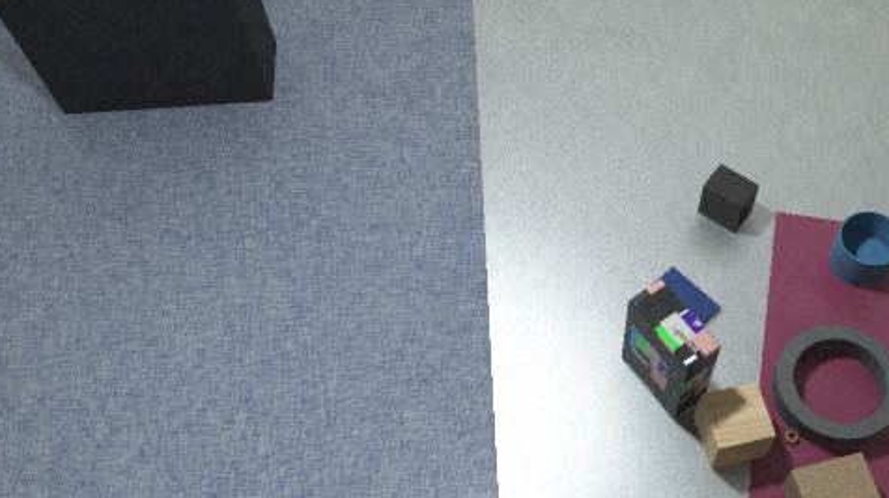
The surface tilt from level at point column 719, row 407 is 0 degrees.
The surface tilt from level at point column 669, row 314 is 0 degrees.
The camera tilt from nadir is 32 degrees.
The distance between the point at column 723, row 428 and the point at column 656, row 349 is 81 mm.
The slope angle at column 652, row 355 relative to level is 90 degrees.
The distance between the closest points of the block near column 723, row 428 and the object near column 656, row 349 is 7 mm.
